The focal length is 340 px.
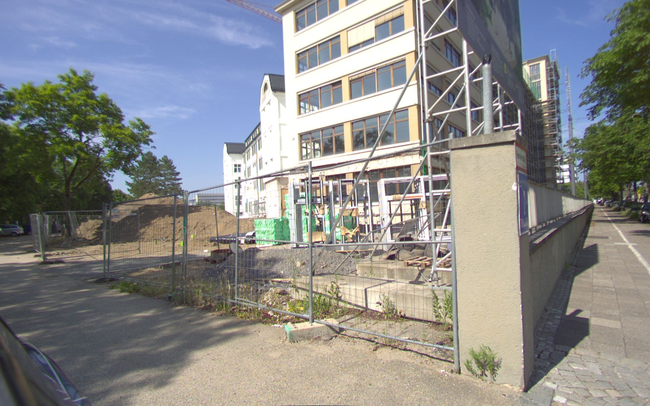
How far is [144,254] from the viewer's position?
50.5 feet

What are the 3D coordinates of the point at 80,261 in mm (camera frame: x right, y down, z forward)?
(-10095, 2444, 14205)

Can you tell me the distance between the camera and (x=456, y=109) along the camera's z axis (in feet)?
14.1

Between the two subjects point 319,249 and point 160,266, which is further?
point 160,266

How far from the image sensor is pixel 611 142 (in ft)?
72.3

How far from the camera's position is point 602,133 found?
20142mm

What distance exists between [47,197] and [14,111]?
1516 inches

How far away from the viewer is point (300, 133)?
103 feet

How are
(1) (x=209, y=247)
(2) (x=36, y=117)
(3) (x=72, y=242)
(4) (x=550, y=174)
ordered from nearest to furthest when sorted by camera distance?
(1) (x=209, y=247), (2) (x=36, y=117), (3) (x=72, y=242), (4) (x=550, y=174)

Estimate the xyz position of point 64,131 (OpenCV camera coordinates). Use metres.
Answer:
(-16.42, -4.37, 21.69)

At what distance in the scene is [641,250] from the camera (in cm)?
965

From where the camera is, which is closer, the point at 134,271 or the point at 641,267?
the point at 641,267

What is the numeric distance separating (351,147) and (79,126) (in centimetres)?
2036

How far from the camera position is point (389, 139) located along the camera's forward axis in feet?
117

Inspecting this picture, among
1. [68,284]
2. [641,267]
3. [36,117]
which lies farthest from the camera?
[36,117]

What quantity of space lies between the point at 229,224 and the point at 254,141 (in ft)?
168

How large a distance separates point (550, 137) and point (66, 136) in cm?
7809

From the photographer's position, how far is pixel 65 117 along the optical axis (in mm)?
21687

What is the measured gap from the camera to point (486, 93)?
2.87 meters

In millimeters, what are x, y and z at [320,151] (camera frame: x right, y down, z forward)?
(71, -4392, 30081)

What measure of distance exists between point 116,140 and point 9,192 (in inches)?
694

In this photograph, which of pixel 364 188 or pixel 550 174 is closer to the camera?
pixel 364 188

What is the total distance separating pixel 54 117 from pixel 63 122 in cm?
74
